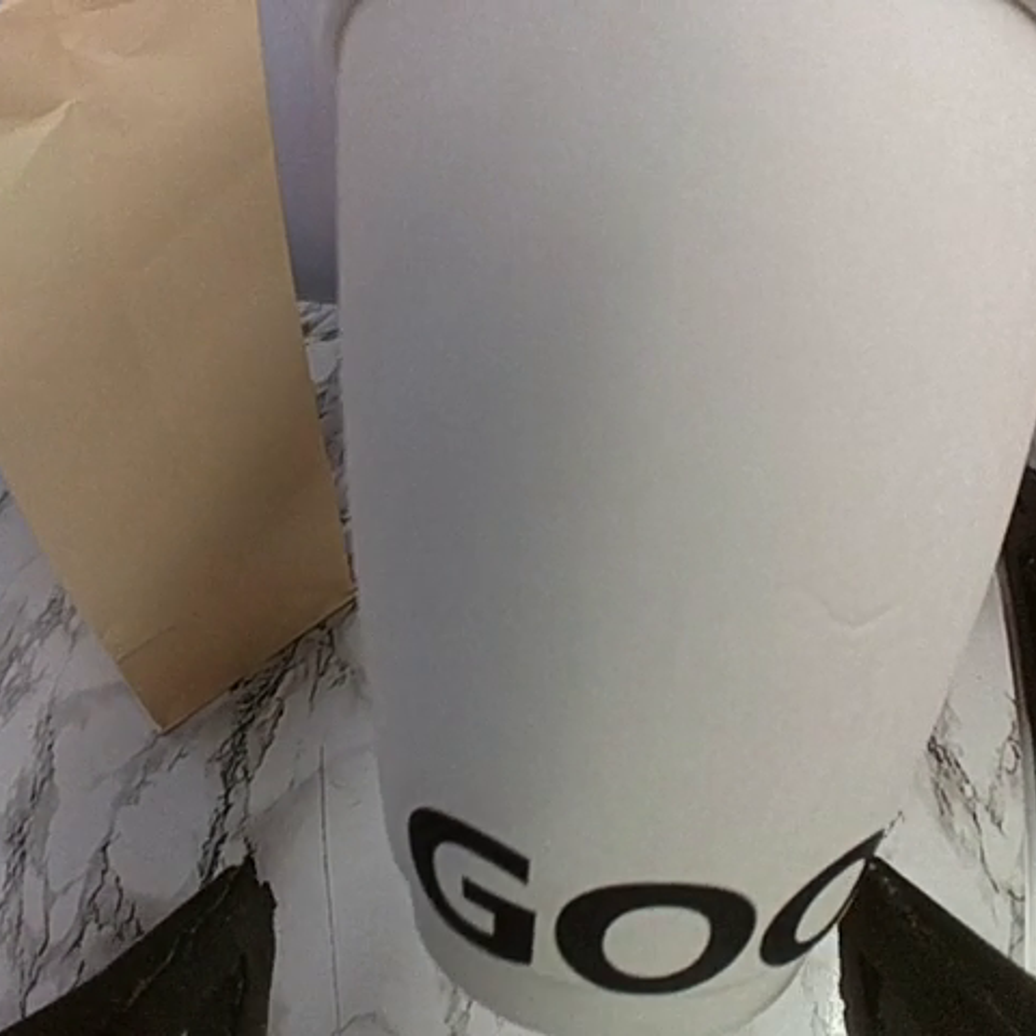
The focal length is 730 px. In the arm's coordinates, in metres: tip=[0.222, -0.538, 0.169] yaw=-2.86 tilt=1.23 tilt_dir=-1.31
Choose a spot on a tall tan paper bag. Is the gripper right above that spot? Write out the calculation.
Tall tan paper bag: pixel (74, 150)
Spot straight below the gripper: (553, 911)
Error right in the picture ≈ -0.124 m
Error up in the picture ≈ 0.144 m
Picture right, in the arm's axes = (cos(yaw), sin(yaw)) = (cos(-2.86), sin(-2.86)) = (-0.961, -0.278)
Picture up, in the arm's axes = (-sin(yaw), cos(yaw)) = (0.278, -0.961)
Move = error right · picture right + error up · picture up = -0.124 · (-0.961, -0.278) + 0.144 · (0.278, -0.961) = (0.159, -0.104) m
Goal = tip + move = (0.222, -0.538) + (0.159, -0.104) = (0.381, -0.642) m
Distance to move = √(0.159² + (-0.104)²) = 0.190 m
Lined up (within 0.02 m)? 0.190 ≥ 0.02, so no
